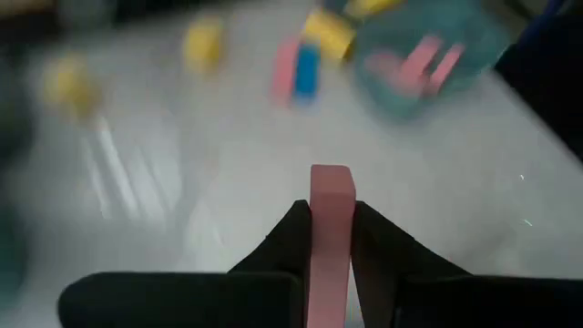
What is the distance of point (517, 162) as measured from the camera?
325 millimetres

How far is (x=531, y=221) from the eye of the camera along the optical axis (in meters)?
0.296

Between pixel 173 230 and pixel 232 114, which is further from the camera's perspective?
pixel 232 114

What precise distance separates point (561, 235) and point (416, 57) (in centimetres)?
24.0

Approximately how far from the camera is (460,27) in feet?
1.165

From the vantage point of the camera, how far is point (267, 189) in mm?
286

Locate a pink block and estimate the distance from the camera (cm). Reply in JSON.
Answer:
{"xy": [332, 205], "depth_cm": 9.5}

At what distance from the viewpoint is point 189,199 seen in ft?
0.899

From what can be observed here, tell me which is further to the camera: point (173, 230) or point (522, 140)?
point (522, 140)

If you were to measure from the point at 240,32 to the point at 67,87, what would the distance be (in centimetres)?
19.8

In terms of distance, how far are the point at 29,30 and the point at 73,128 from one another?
13.2cm

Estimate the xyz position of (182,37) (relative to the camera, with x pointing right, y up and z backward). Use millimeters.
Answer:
(-135, 157, -356)

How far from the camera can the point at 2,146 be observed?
0.909 ft

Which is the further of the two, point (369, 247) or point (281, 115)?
point (281, 115)

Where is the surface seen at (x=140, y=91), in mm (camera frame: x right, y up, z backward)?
(-166, 82, -318)

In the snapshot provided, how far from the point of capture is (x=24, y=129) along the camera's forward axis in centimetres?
28.6

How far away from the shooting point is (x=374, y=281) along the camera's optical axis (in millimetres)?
74

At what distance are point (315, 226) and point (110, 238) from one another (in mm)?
232
